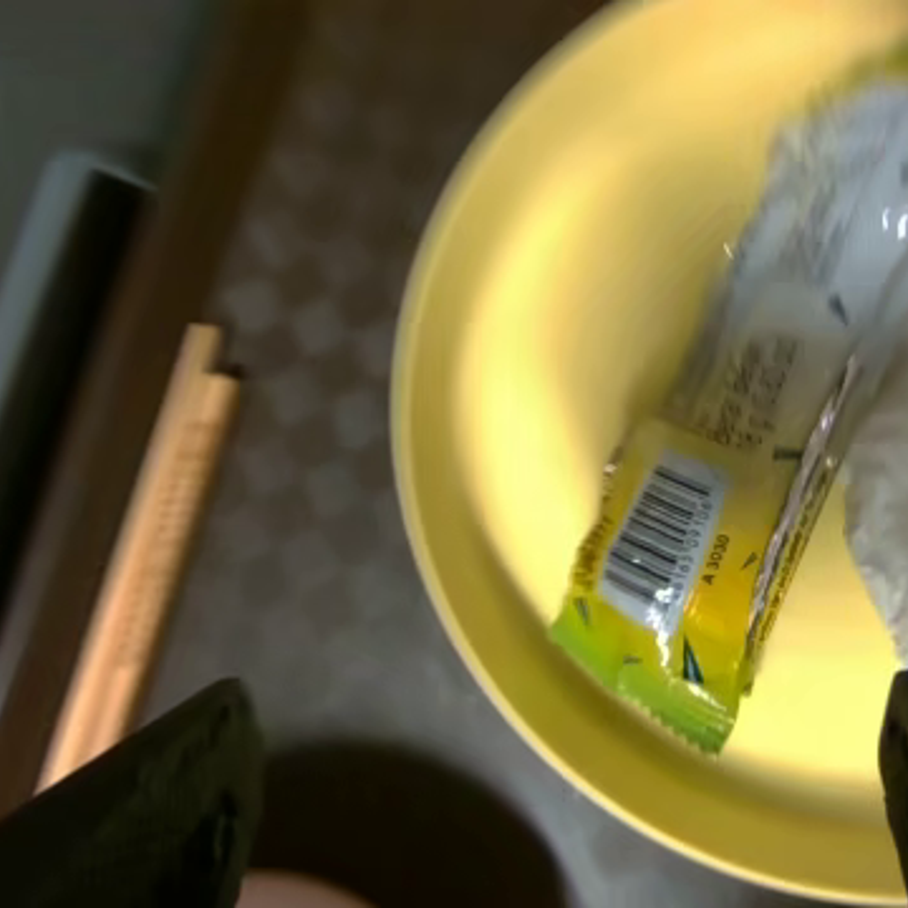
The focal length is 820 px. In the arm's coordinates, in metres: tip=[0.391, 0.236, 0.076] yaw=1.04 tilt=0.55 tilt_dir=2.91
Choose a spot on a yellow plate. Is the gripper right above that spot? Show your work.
Yellow plate: at (604, 187)
Going straight down, the gripper lands at: (616, 658)
Offset right in the picture ~ -0.004 m
Offset up in the picture ~ 0.100 m
Picture right, in the arm's axes = (cos(yaw), sin(yaw)) = (cos(1.04), sin(1.04)) = (0.506, 0.862)
Picture up, in the arm's axes = (-sin(yaw), cos(yaw)) = (-0.862, 0.506)
Move = offset right * picture right + offset up * picture up = -0.004 * (0.506, 0.862) + 0.100 * (-0.862, 0.506) = (-0.088, 0.047) m
Target = tip + move = (0.391, 0.236) + (-0.088, 0.047) = (0.303, 0.283) m
Length of the move = sqrt((-0.088)**2 + 0.047**2) = 0.100 m
Lined up (within 0.02 m)? 0.100 >= 0.02, so no
